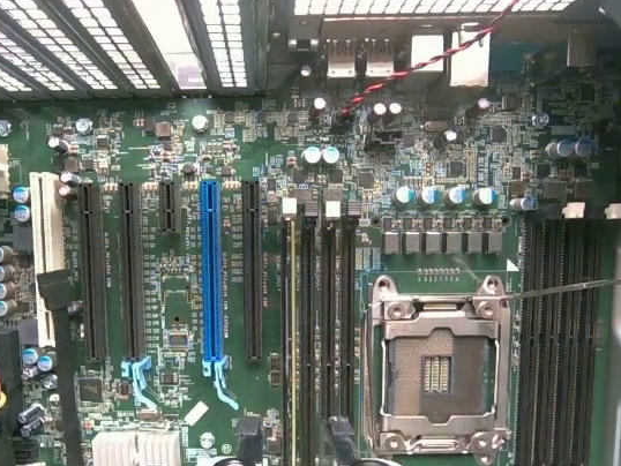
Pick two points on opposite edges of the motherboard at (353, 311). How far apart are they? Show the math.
Physical span ≈ 32.0 cm
Endpoints: (2, 325), (608, 302)
Span in pixels = √((608 − 2)² + (325 − 302)²) = 606 px
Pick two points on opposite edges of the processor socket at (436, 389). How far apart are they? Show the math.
Physical span ≈ 8.4 cm
Endpoints: (436, 295), (436, 452)
Span in pixels = 452 − 295 = 157 px
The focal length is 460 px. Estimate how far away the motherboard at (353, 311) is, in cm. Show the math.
Distance from the camera = focal length × physical span / span in pixels = 460 × 32.0 / 606 = 24.3 cm
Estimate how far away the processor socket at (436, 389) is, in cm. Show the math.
Distance from the camera = focal length × physical span / span in pixels = 460 × 8.4 / 157 = 24.6 cm
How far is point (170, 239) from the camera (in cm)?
23.4
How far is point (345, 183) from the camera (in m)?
0.231
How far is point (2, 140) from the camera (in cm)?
23.0
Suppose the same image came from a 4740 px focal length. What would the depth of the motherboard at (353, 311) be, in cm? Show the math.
Distance from the camera = focal length × physical span / span in pixels = 4740 × 32.0 / 606 = 250.3 cm
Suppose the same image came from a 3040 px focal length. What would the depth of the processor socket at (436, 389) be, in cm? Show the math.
Distance from the camera = focal length × physical span / span in pixels = 3040 × 8.4 / 157 = 162.6 cm
